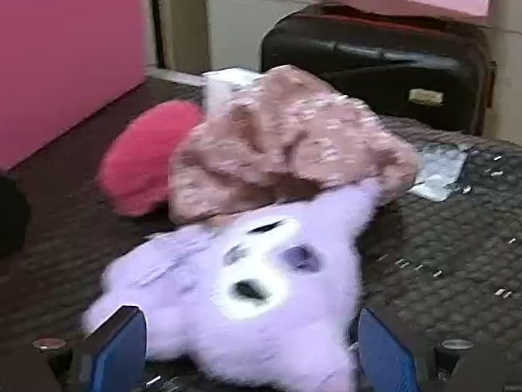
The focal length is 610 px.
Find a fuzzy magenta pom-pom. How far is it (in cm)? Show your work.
Location: (134, 167)
Edges: (120, 213), (170, 101)
Size in the image = sqrt((170 - 120)^2 + (213 - 101)^2) = 123 px
Real size: about 6.3 cm
Depth = focal length * real size / size in the image = 610 * 6.3 / 123 = 31.2 cm
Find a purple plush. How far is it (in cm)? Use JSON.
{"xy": [256, 299], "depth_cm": 19.9}
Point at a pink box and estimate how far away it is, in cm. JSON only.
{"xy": [31, 21], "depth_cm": 32.6}
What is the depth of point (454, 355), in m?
0.098
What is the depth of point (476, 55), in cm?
86.2
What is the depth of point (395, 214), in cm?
29.7
